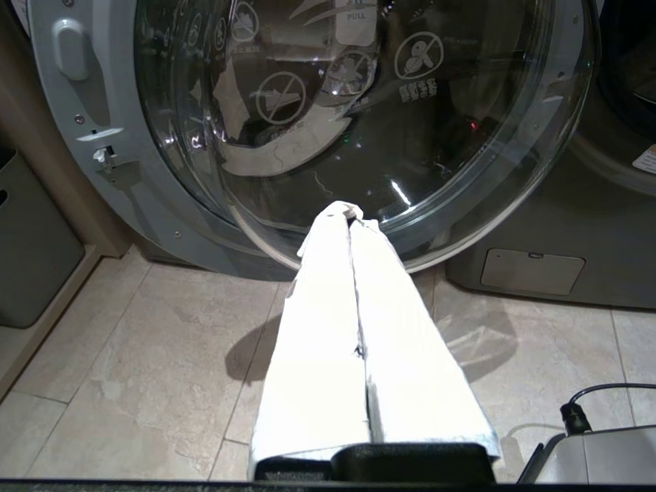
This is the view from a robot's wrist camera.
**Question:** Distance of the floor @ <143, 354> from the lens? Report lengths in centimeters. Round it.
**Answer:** 90 centimeters

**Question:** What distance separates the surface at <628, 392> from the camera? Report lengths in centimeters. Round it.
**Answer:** 76 centimeters

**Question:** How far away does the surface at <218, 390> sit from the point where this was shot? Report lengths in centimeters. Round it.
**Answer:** 83 centimeters

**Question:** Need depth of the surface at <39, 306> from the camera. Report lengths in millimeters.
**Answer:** 923 millimeters

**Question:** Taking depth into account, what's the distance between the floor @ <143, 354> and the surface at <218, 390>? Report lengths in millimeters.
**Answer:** 190 millimeters

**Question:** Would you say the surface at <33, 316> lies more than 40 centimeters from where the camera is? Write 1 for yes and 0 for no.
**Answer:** 1

